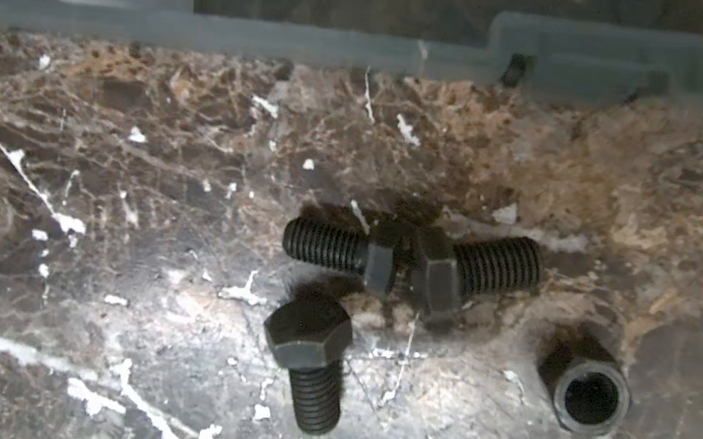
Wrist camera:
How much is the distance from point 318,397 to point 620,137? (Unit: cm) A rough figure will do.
11 centimetres.
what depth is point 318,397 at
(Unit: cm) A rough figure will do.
14 centimetres.
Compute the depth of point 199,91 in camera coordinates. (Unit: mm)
138 millimetres.
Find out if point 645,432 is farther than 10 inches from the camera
No.
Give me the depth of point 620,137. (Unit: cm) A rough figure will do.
13 centimetres.
